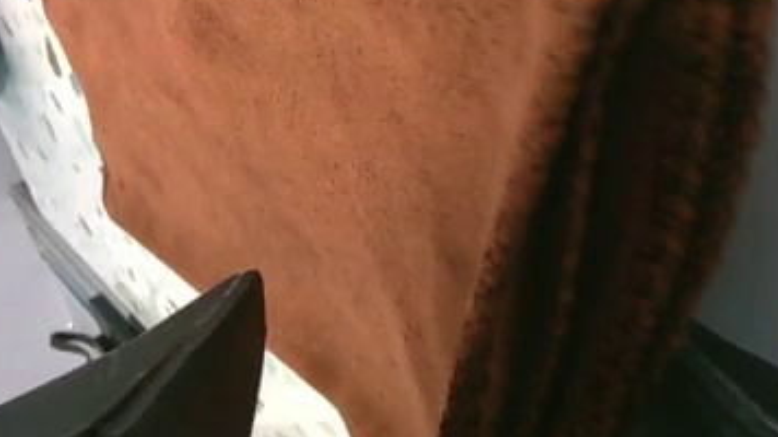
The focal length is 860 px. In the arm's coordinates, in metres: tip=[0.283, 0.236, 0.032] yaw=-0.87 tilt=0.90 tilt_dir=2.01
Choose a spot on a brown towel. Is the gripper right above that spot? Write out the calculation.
Brown towel: at (418, 66)
Where the gripper would land: (468, 272)
Error right in the image: about -0.013 m
Error up in the image: about 0.036 m
Image right, in the arm's axes = (cos(yaw), sin(yaw)) = (cos(-0.87), sin(-0.87)) = (0.645, -0.764)
Image up, in the arm's axes = (-sin(yaw), cos(yaw)) = (0.764, 0.645)
Move = error right * image right + error up * image up = -0.013 * (0.645, -0.764) + 0.036 * (0.764, 0.645) = (0.019, 0.033) m
New position = tip + move = (0.283, 0.236) + (0.019, 0.033) = (0.302, 0.269) m
Distance to move = sqrt(0.019^2 + 0.033^2) = 0.038 m
Lined up (within 0.02 m)? 0.038 >= 0.02, so no
